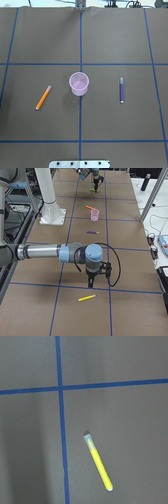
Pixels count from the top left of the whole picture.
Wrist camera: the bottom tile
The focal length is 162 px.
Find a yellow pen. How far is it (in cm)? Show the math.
Location: (98, 463)
Endpoints: (86, 434), (111, 490)
Size in pixels = sqrt((111 - 86)^2 + (490 - 434)^2) = 61 px
Physical size ≈ 13.9 cm
Depth = focal length * physical size / size in pixels = 162 * 13.9 / 61 = 36.9 cm
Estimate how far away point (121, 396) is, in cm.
36.6
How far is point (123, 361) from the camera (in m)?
0.364
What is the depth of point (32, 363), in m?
0.369
